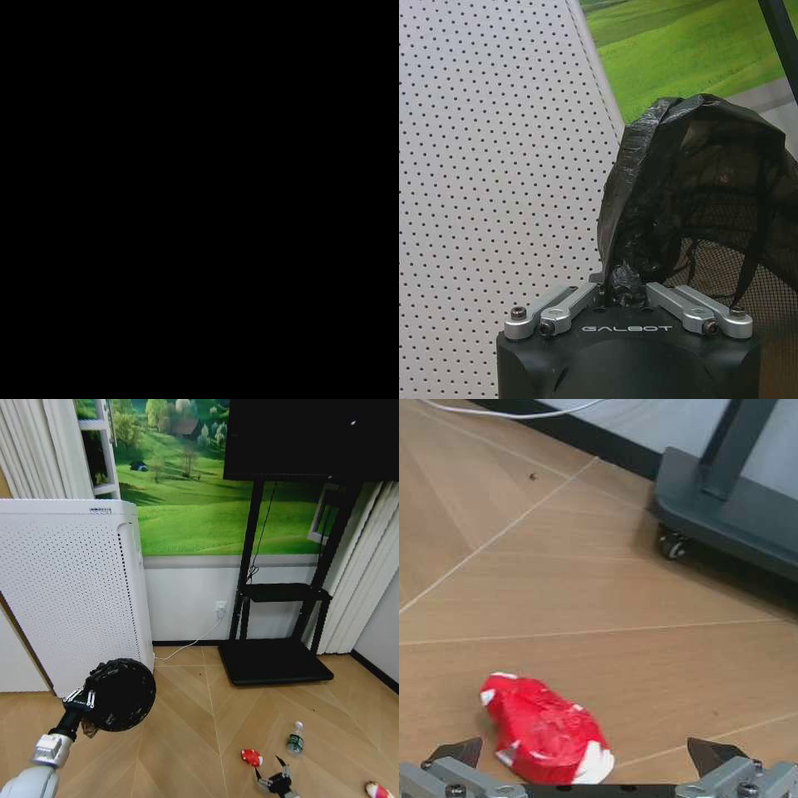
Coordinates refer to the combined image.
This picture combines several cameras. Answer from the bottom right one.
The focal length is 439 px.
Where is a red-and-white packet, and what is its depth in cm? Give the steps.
Location: (545, 740)
Endpoints: (480, 698), (606, 776)
Span in the image = sqrt((606 - 480)^2 + (776 - 698)^2) = 148 px
Real span ≈ 8.9 cm
Depth = focal length * real span / span in the image = 439 * 8.9 / 148 = 26.4 cm
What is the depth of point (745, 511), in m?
0.646
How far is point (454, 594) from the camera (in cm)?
39.1
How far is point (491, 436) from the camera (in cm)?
82.6
